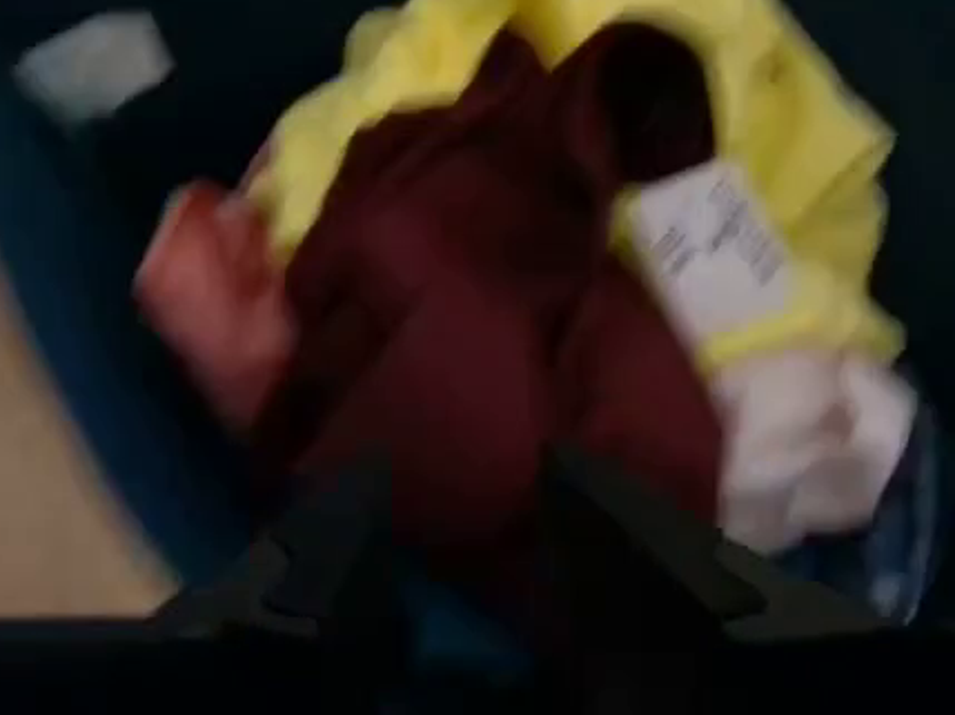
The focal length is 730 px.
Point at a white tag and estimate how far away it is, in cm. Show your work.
Position in the image: (103, 61)
Opposite edges: (74, 28), (116, 107)
Span in the image = √((116 - 74)² + (107 - 28)²) = 89 px
Actual span ≈ 3.3 cm
Distance from the camera = focal length · actual span / span in the image = 730 · 3.3 / 89 = 27.1 cm
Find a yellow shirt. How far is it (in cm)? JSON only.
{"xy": [804, 139], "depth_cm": 27.3}
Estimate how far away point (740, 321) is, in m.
0.214
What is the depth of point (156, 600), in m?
0.380
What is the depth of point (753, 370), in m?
0.213
